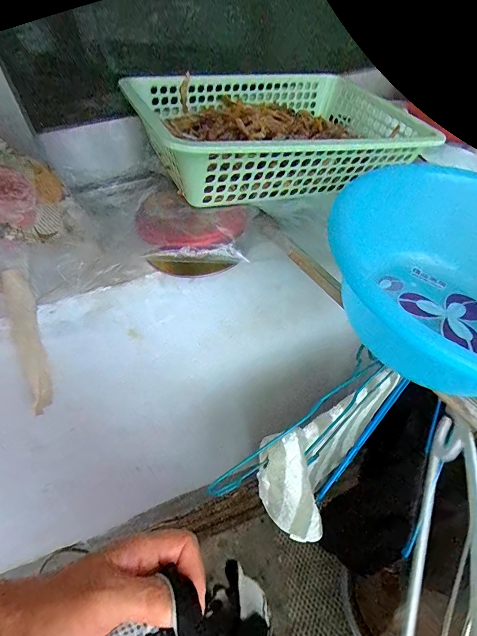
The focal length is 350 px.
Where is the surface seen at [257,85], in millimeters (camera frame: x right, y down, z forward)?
(28, -343, 515)

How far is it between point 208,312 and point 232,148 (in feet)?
0.818

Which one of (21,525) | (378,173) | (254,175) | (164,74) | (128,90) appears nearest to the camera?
(378,173)

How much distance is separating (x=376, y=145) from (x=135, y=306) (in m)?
0.337

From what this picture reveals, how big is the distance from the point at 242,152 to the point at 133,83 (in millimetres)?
202

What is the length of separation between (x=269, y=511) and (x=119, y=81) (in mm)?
622

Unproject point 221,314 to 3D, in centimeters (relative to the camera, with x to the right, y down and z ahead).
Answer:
(-2.6, -0.5, 54.2)

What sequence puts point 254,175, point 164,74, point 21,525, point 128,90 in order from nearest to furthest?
point 254,175 < point 128,90 < point 164,74 < point 21,525

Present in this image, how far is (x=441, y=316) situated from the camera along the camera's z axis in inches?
13.86

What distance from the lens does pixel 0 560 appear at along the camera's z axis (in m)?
0.567

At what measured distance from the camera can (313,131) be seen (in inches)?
15.75

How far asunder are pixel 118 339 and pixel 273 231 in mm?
250

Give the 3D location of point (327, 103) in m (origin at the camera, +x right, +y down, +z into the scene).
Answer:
(0.142, -0.343, 0.556)

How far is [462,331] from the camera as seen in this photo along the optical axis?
343 mm

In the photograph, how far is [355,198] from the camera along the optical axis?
1.095ft

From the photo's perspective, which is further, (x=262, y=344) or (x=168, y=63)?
(x=262, y=344)

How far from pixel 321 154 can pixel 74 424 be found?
51.8 centimetres

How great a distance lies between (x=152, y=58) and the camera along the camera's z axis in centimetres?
44.5

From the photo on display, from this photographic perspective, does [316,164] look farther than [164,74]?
No

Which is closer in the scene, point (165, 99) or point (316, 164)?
point (316, 164)

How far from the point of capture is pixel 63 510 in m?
0.599

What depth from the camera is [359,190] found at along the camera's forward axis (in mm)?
332

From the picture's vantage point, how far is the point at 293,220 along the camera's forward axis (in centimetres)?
44.5
